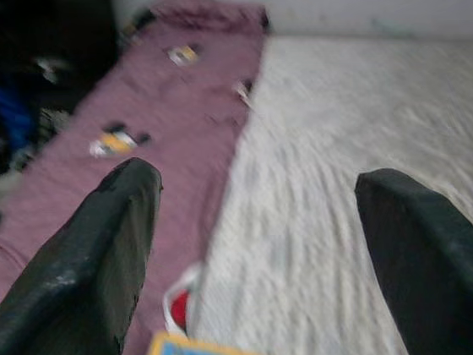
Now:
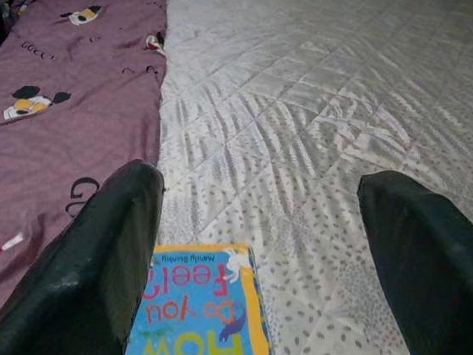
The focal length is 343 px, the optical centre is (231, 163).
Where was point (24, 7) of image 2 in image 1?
[135, 37]
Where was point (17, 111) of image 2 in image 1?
[101, 146]
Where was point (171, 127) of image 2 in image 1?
[236, 190]
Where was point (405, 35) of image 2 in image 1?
out of view
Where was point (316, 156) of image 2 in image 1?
hidden
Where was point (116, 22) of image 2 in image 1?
[210, 63]
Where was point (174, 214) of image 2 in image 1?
[216, 298]
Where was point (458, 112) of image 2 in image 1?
out of view
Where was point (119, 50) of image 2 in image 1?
[206, 94]
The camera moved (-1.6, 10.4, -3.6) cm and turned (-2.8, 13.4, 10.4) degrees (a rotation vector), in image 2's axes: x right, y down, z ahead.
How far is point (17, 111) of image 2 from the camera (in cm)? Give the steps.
In image 1: (101, 146)
Lens distortion: small
Corrected for the turn = (101, 146) rotated by (2.8, -13.4, -10.4) degrees = (-4, 161)
Shift in y = 161 − 111 = 50 px
Pixels from centre = 161 − 163 = -2 px
Depth = (focal length × move down − pixels from centre × move ahead) / shift = (343 × 10.4 − (-2) × (-3.6)) / 50 = (3567.2 − 7.2) / 50 = 3560 / 50 = 71.2 cm
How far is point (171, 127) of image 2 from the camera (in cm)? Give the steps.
In image 1: (236, 190)
Lens distortion: small
Corrected for the turn = (236, 190) rotated by (2.8, -13.4, -10.4) degrees = (159, 180)
Shift in y = 180 − 127 = 53 px
Pixels from centre = 180 − 163 = 17 px
Depth = (focal length × move down − pixels from centre × move ahead) / shift = (343 × 10.4 − 17 × (-3.6)) / 53 = (3567.2 − (-61.2)) / 53 = 3628.4 / 53 = 68.5 cm
